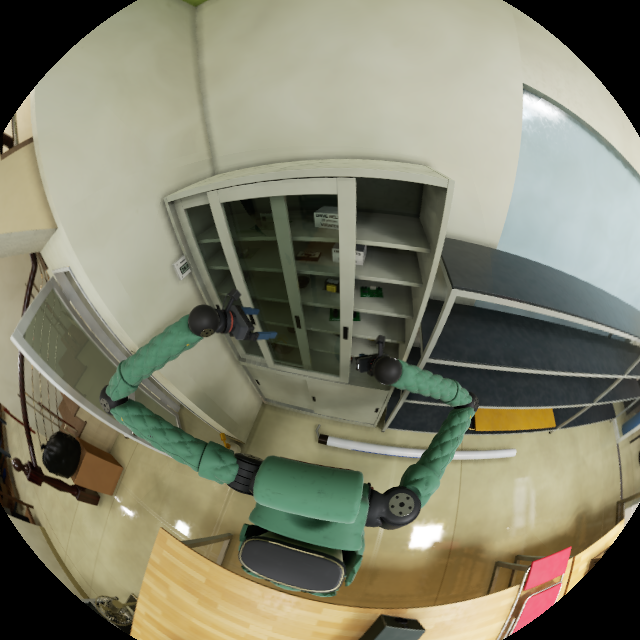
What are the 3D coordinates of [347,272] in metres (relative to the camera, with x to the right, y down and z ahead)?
(0.091, -0.157, 0.720)

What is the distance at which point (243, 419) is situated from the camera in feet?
5.19

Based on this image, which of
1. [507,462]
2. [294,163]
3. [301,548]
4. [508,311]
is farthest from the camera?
[507,462]

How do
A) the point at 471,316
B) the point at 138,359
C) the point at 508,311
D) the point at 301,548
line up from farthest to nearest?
1. the point at 508,311
2. the point at 471,316
3. the point at 138,359
4. the point at 301,548

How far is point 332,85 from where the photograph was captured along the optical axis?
1.703ft

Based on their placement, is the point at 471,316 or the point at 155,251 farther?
the point at 471,316

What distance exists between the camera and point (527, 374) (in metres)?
1.10

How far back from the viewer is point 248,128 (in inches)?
27.92

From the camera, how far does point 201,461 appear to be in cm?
50.5

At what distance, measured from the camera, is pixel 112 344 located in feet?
3.63

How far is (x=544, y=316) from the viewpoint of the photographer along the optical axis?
978mm

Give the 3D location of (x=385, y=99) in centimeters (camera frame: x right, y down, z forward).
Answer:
(25.0, -84.2, 52.1)

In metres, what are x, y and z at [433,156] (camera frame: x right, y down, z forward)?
(0.455, -0.655, 0.638)

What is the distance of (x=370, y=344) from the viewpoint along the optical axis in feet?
3.79

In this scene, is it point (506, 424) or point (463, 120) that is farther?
point (506, 424)

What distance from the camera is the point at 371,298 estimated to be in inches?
36.53

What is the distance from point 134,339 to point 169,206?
0.55 metres

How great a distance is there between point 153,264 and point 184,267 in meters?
0.17

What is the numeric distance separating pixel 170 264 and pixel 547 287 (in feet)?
5.35

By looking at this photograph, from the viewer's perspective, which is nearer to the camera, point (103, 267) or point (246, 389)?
point (103, 267)

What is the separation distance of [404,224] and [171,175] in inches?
39.36

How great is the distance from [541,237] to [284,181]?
4.215 feet

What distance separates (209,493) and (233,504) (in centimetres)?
23.4
